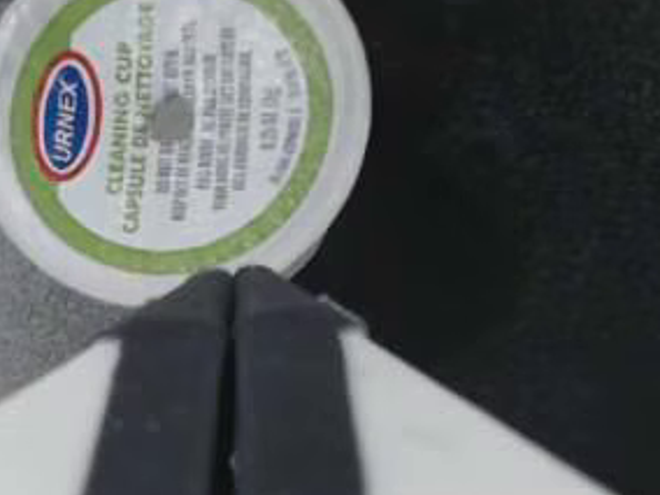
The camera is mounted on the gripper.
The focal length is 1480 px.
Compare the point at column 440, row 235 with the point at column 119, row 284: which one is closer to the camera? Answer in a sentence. The point at column 119, row 284 is closer.
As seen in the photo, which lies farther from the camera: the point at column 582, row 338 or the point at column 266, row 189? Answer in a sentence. That's the point at column 582, row 338.
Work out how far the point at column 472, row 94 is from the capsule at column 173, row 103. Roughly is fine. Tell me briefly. Close to 5 centimeters.
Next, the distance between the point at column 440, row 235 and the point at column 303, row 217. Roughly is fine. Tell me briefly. About 4 centimeters.
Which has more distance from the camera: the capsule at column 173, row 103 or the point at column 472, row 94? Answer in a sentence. The point at column 472, row 94 is deeper.
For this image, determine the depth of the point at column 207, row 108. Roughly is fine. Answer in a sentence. It's about 19 centimeters away.
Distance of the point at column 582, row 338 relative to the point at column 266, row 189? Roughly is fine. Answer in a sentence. That's roughly 6 centimeters.
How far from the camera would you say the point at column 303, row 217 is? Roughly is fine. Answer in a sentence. The depth is 18 centimeters.
